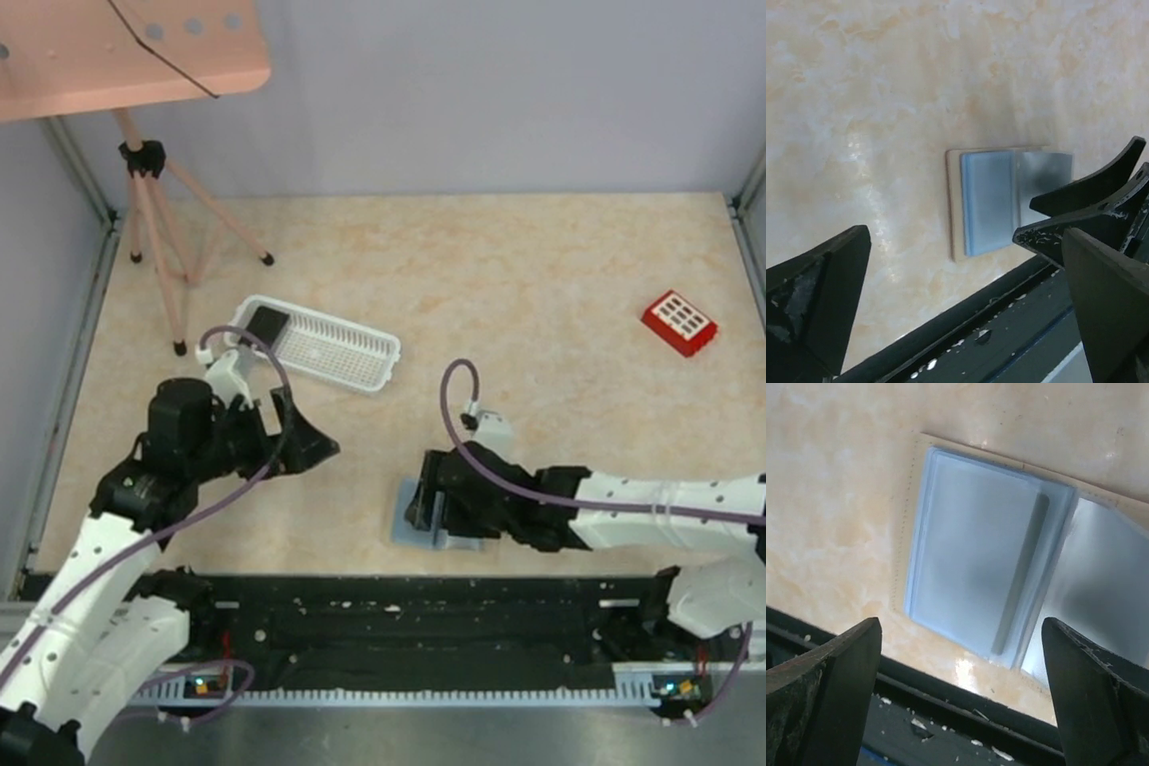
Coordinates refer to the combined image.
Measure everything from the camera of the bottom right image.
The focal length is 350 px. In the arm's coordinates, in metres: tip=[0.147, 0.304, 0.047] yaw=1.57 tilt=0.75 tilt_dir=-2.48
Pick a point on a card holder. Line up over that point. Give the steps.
Card holder: at (1111, 582)
Going straight down, the gripper lands at: (987, 605)
Gap right in the image ≈ 0.054 m
Gap up in the image ≈ 0.019 m
Image right, in the arm's axes = (cos(yaw), sin(yaw)) = (cos(1.57), sin(1.57)) = (0.001, 1.000)
Image up, in the arm's axes = (-sin(yaw), cos(yaw)) = (-1.000, 0.001)
Move = gap right · image right + gap up · image up = 0.054 · (0.001, 1.000) + 0.019 · (-1.000, 0.001) = (-0.019, 0.054) m
Target = tip + move = (0.147, 0.304) + (-0.019, 0.054) = (0.128, 0.358) m
Length of the move = √((-0.019)² + 0.054²) = 0.057 m
Lined up to begin with (within 0.02 m)? 0.057 ≥ 0.02, so no
